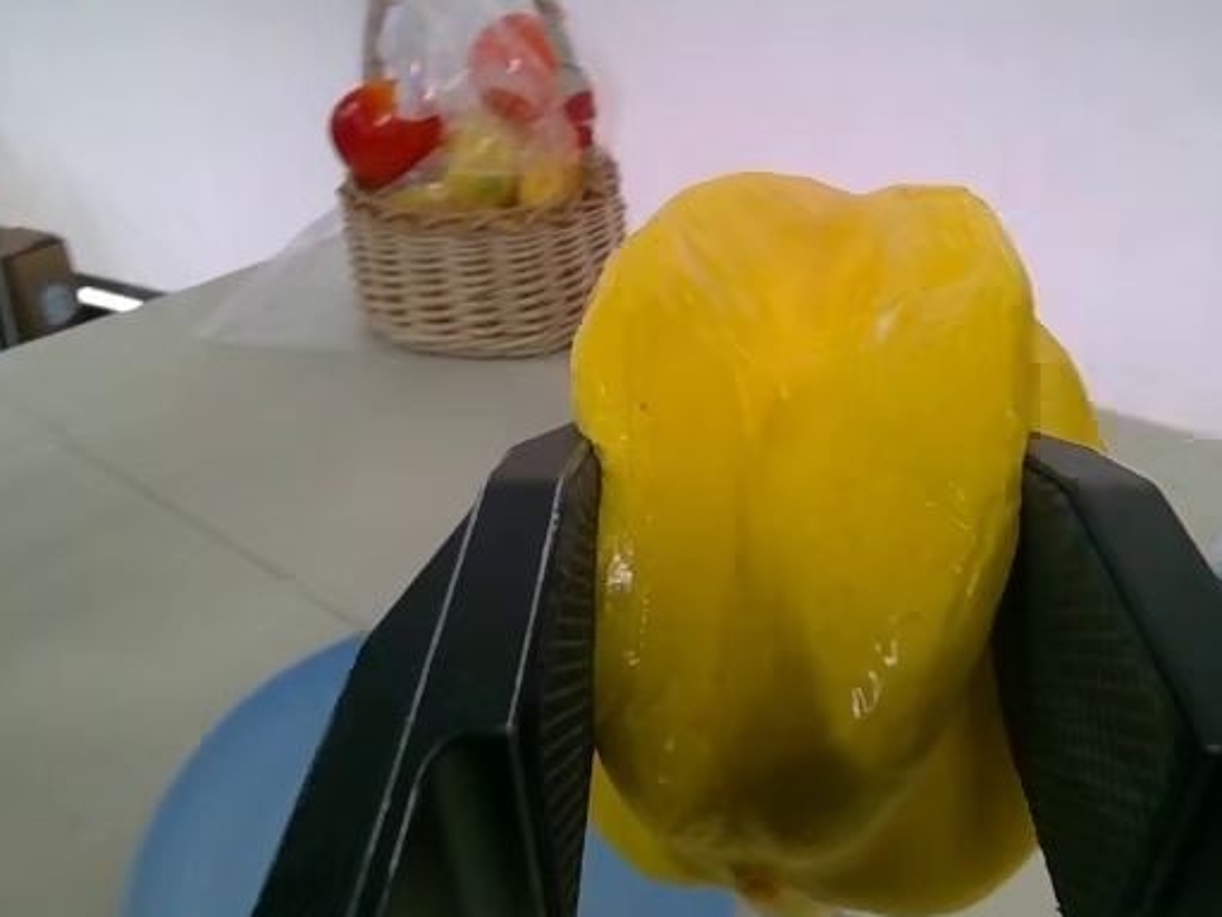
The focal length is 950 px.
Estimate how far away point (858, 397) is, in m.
0.077
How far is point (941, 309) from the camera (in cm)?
8.1
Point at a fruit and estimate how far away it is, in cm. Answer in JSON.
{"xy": [815, 531], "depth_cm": 7.5}
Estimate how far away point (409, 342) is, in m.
0.643
